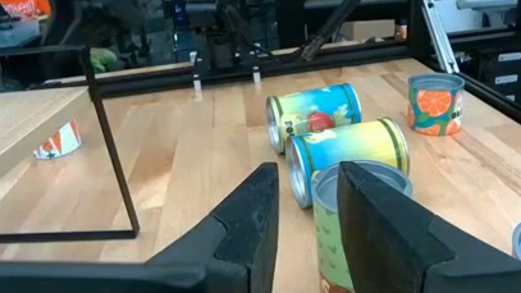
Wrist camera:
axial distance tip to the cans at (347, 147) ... 23.9 cm
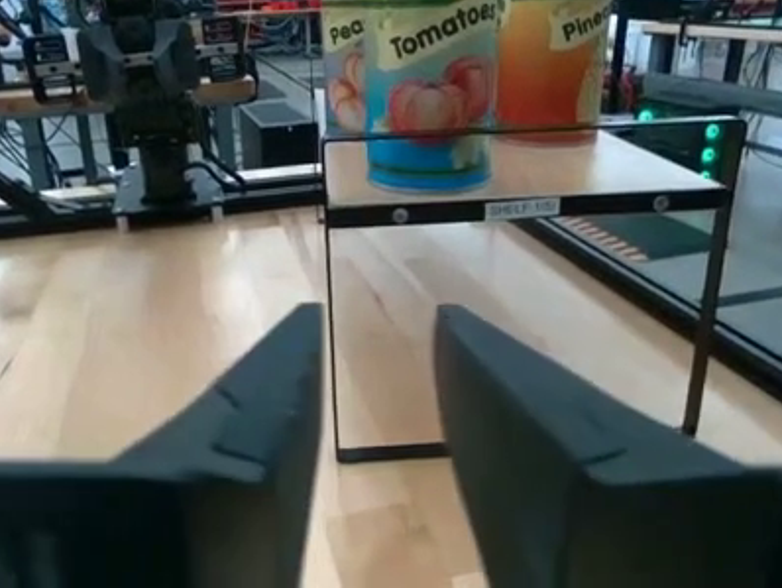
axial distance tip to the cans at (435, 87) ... 21.4 cm
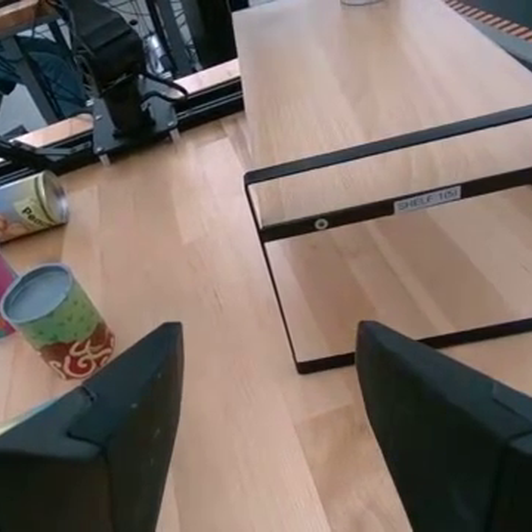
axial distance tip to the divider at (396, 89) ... 27.0 cm
